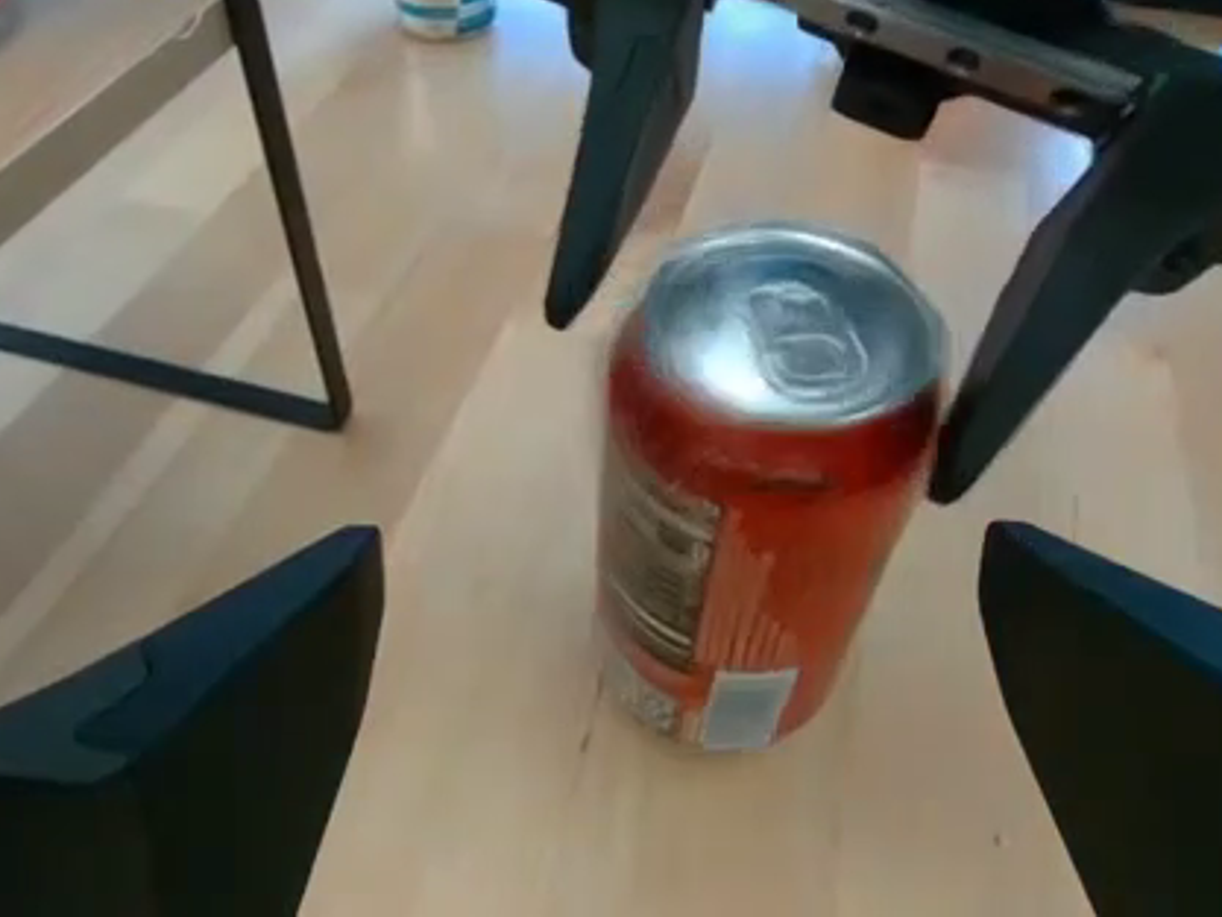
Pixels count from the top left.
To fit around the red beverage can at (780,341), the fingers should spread 5 centimetres.
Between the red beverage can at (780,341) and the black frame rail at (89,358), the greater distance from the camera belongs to the black frame rail.
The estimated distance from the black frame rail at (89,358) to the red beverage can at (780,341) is 27 centimetres.
